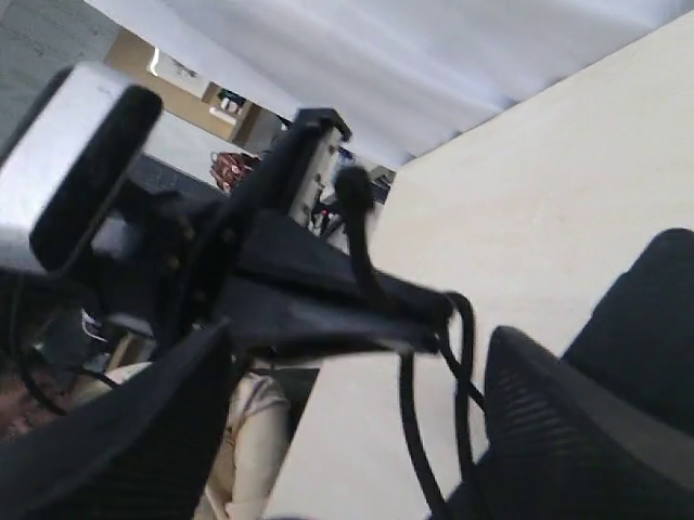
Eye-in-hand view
Prompt: Depth-wise, which is further back, point (690, 242) or point (497, 234)?
Response: point (497, 234)

Prompt: Depth-wise, which is further back, point (58, 167) or point (673, 139)?
Response: point (673, 139)

Prompt: Depth-wise, which is further back, point (55, 133) or point (477, 41)?
Response: point (477, 41)

Prompt: How long would a straight line from point (55, 133) to point (690, 242) be in mm? Roughly is fine. Just the number.
Response: 251

Prompt: How far does point (390, 456) lie from the point of view of this shot in mm? Roughly is fine. Just the number.
Response: 507

